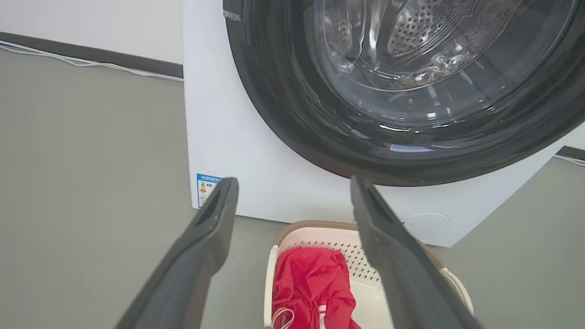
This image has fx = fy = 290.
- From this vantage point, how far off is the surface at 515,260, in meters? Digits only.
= 0.714
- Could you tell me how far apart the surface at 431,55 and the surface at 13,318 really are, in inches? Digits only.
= 29.7
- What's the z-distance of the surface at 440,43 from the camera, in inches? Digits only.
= 14.7
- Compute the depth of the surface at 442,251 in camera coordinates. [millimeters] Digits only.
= 693
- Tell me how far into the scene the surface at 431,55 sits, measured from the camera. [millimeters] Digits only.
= 386
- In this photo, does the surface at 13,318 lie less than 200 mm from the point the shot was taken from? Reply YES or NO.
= NO.
